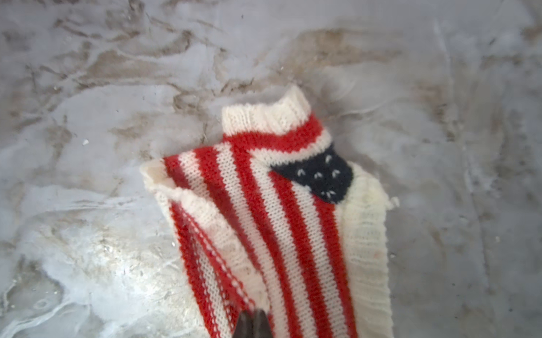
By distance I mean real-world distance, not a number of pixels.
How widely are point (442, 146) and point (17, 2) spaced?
258mm

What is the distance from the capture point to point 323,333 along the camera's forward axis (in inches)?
5.01

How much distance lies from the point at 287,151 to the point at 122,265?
0.11 m

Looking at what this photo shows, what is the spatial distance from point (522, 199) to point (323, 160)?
0.339 feet

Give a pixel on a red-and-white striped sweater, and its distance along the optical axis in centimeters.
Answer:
(286, 214), 13.1 centimeters

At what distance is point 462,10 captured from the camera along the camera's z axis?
0.14 m

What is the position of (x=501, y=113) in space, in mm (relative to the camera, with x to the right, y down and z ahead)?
(119, -27, 140)

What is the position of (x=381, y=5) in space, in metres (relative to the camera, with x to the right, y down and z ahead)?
(0.059, -0.083, 0.144)

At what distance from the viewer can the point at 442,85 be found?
14.1 cm

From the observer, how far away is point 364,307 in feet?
0.42

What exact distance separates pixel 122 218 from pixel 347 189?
0.12 metres

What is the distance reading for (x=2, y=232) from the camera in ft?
0.43

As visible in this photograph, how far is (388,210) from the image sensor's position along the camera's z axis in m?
0.13

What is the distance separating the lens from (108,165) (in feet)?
0.44

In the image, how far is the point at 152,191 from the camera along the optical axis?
0.13 meters
